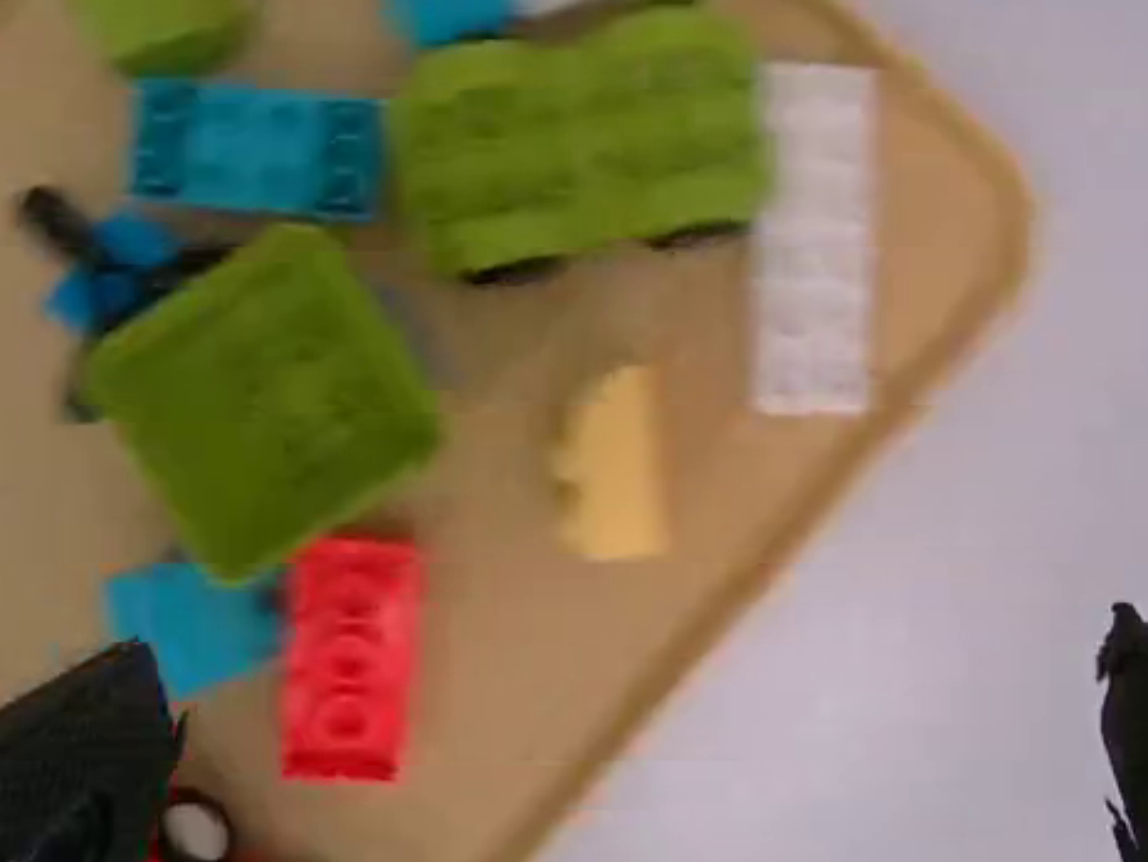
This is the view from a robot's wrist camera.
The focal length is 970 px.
How far off is the white studded plate at (x=813, y=243) from whoever took this picture?
Answer: 10.5 in
Please report the distance between the lens and the red brick at (x=349, y=655).
Answer: 10.0 in
Length of the small yellow curved block at (x=615, y=468)?
Answer: 1.8 in
